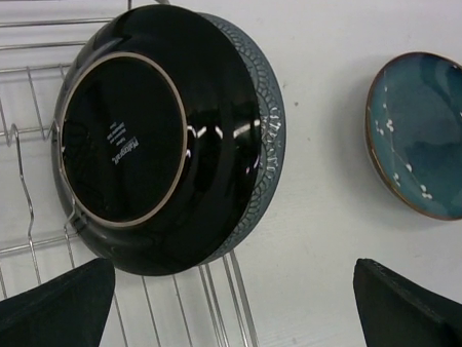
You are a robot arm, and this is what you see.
Prompt: After flipping this image so top swaps with bottom, is the black underside @ (154,141) on the left or right?
A. right
B. left
Response: B

Prompt: Counting everything to the gripper's left as seen by the camera, is the black underside @ (154,141) one of the things counted?
A. yes
B. no
Response: A

